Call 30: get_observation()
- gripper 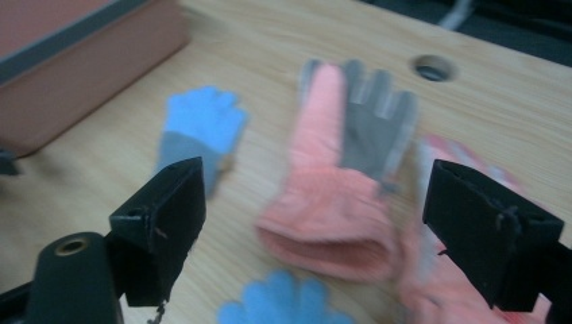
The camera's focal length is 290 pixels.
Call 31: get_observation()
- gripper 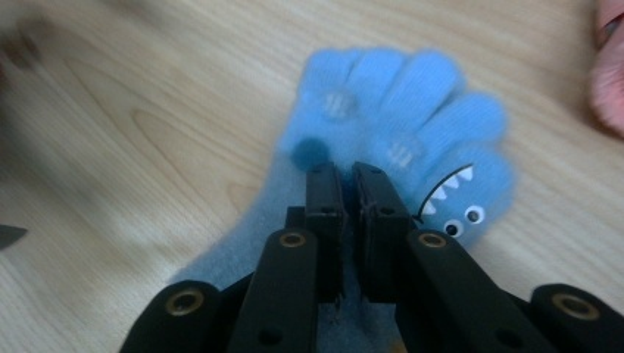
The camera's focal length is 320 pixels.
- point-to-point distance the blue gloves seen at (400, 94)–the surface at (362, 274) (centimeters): 5.6
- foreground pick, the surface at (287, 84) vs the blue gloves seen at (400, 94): blue gloves seen at (400, 94)
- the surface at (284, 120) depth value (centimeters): 13.9
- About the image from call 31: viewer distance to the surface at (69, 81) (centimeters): 15.2
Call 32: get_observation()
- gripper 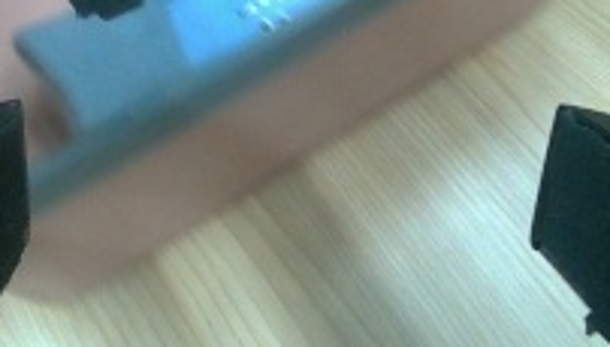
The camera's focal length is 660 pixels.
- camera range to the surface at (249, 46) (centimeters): 16.3
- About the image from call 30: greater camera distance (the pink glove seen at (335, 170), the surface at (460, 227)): pink glove seen at (335, 170)
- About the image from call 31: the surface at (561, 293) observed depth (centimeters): 5.7
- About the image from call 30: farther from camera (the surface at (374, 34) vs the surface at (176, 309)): surface at (374, 34)
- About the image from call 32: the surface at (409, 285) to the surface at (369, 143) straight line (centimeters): 5.4
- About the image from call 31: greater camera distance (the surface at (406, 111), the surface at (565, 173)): surface at (565, 173)
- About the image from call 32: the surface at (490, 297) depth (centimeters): 22.1
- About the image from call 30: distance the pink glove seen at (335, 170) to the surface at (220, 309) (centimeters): 12.8
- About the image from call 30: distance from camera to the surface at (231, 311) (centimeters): 20.1
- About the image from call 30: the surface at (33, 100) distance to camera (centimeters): 26.1
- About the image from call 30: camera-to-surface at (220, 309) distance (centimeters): 20.4
